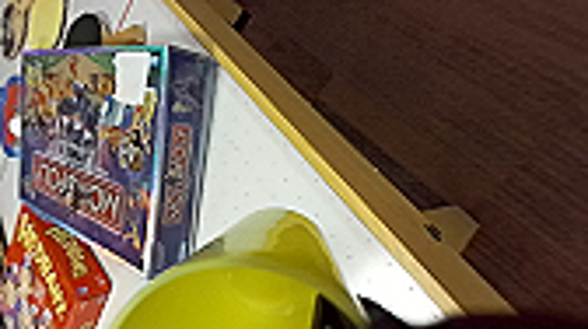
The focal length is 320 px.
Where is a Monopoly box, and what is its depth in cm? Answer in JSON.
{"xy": [117, 110], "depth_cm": 38.8}
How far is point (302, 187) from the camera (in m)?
0.325
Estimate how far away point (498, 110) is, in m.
0.844
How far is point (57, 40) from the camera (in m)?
0.638
